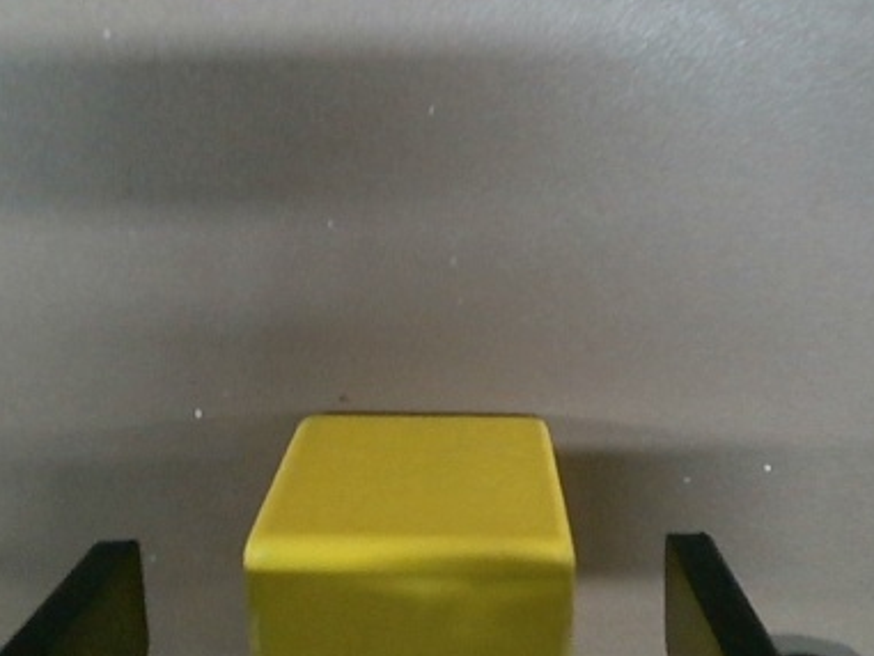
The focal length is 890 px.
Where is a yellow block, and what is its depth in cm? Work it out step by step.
Pixel: (409, 563)
Endpoints: (251, 598), (572, 598)
Span in the image = 572 - 251 = 321 px
Actual span ≈ 4.7 cm
Distance = focal length * actual span / span in the image = 890 * 4.7 / 321 = 13.0 cm
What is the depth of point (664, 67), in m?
0.162
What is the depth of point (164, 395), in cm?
17.6
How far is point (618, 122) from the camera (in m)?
0.164
